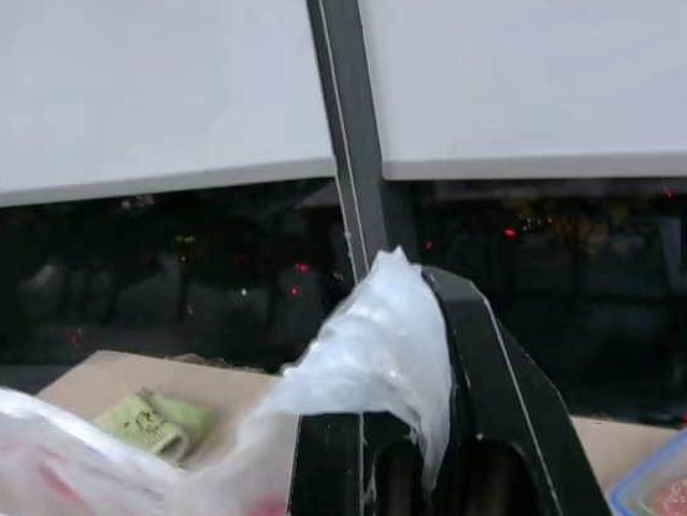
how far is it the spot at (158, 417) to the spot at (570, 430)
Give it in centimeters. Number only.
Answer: 67.6
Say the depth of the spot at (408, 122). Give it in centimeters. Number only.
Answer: 66.8
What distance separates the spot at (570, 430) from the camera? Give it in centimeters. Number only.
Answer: 6.2
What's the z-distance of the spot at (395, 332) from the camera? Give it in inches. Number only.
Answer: 2.8
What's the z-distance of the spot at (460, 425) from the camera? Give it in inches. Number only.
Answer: 2.4
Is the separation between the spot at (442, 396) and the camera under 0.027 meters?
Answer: no
